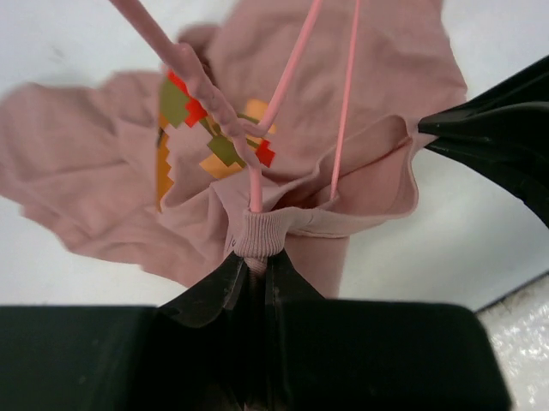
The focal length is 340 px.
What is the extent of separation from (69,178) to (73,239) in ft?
0.20

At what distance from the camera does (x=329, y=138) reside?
27.6 cm

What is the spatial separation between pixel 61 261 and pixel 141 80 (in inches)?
7.81

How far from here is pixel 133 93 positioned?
0.949 feet

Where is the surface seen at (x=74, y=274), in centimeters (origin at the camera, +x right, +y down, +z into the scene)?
(-19.8, 6.4, 33.5)

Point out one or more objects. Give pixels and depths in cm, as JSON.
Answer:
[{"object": "neckband", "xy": [257, 233], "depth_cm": 12.1}]

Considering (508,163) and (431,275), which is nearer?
(508,163)

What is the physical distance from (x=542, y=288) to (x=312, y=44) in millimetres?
283

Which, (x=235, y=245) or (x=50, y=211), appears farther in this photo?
(x=50, y=211)

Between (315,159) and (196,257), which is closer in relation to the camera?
(315,159)

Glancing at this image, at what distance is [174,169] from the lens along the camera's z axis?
0.816 ft

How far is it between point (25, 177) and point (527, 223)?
0.44 meters

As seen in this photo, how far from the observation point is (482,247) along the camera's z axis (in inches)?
11.19

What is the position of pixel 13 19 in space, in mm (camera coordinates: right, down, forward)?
(-250, -186, 322)

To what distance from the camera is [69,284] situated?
1.106ft

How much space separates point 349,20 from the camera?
27.1 cm

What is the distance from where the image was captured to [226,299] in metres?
0.08

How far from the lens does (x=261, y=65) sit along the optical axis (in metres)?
0.28
